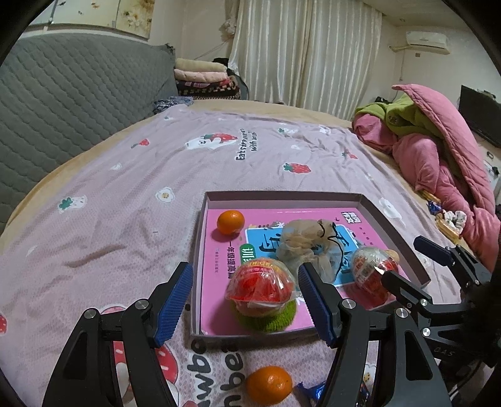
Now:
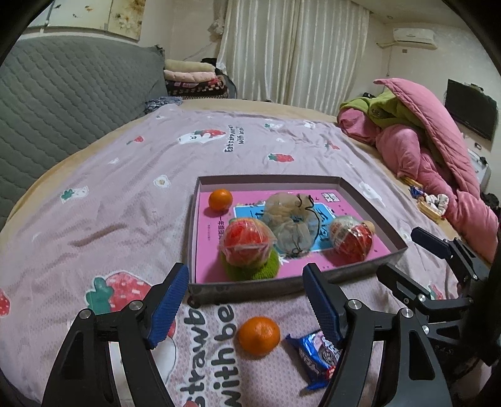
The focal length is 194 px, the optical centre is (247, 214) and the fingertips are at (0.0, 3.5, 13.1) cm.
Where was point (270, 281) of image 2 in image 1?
[286, 334]
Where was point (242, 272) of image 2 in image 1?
[255, 322]
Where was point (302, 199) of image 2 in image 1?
[325, 227]
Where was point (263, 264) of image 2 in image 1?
[279, 312]
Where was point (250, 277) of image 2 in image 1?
[263, 327]
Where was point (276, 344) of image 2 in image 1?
[287, 395]
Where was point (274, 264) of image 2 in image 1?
[291, 308]
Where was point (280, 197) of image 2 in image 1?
[300, 224]
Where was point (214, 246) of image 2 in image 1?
[222, 281]
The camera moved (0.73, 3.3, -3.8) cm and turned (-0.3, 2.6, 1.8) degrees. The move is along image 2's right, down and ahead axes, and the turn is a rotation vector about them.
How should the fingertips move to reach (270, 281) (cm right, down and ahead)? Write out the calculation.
In image 1: (286, 334)
Lens distortion: too large to triangulate
Depth ≈ 17.6 cm
Right of the camera ≈ 2.2 cm
Down from the camera ≈ 6.4 cm
From the fingertips = (right, down, depth) − fingertips = (2.2, 6.4, 17.6) − (0.0, 3.5, 13.1) = (2.2, 2.9, 4.5) cm
Between the fingers? no
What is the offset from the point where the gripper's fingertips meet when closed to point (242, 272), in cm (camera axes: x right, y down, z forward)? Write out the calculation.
In image 1: (255, 322)
Lens distortion: too large to triangulate
Depth ≈ 19.0 cm
Right of the camera ≈ -0.5 cm
Down from the camera ≈ 5.9 cm
From the fingertips = (right, down, depth) − fingertips = (-0.5, 5.9, 19.0) − (0.0, 3.5, 13.1) = (-0.5, 2.4, 5.9) cm
Between the fingers? no
